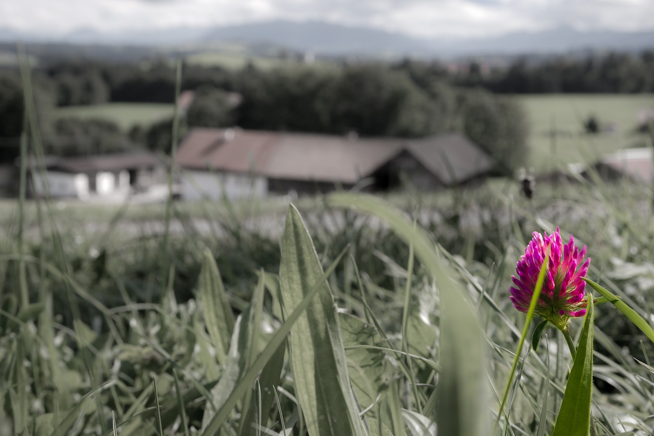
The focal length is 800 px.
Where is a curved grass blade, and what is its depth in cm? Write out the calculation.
Pixel: (523, 333)
Endpoints: (496, 424), (549, 249)
Span in pixels = sqrt((549 - 496)^2 + (424 - 249)^2) = 183 px
Physical span: about 6.0 cm
Distance from the camera = focal length * physical span / span in pixels = 800 * 6.0 / 183 = 26.2 cm
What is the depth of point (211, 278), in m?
0.28
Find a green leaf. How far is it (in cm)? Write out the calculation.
Pixel: (266, 373)
Endpoints: (254, 434), (262, 274)
Span in pixels = sqrt((262 - 254)^2 + (434 - 274)^2) = 160 px
Physical span: about 5.4 cm
Distance from the camera = focal length * physical span / span in pixels = 800 * 5.4 / 160 = 27.0 cm
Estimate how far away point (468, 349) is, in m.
0.26
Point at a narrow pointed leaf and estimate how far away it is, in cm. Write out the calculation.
Pixel: (578, 386)
Endpoints: (570, 435), (591, 298)
Span in pixels = sqrt((591 - 570)^2 + (435 - 298)^2) = 139 px
Physical span: about 4.5 cm
Distance from the camera = focal length * physical span / span in pixels = 800 * 4.5 / 139 = 25.9 cm
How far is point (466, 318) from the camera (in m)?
0.26
